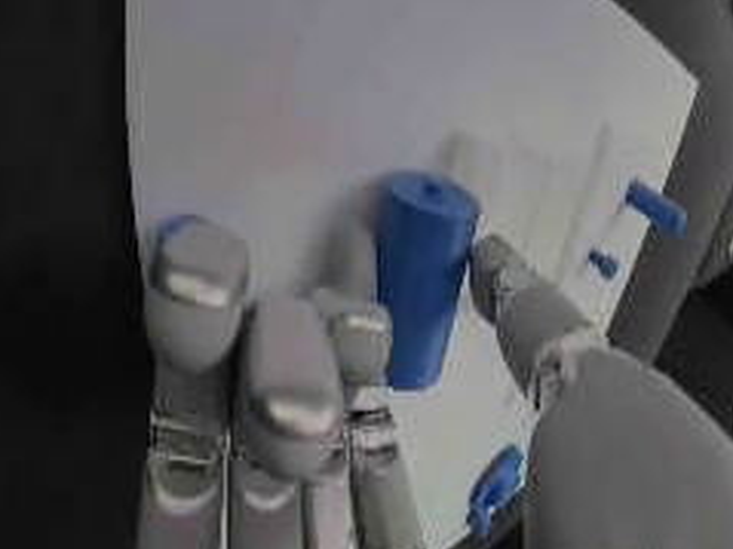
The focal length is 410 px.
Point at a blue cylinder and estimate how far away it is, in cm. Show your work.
Location: (427, 222)
Edge pixels: (377, 274), (459, 290)
Size in the image = sqrt((459 - 377)^2 + (290 - 274)^2) = 84 px
Physical size: about 2.8 cm
Distance = focal length * physical size / size in the image = 410 * 2.8 / 84 = 13.7 cm
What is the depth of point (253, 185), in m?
0.106
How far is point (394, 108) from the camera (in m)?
0.125
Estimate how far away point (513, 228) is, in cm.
19.6
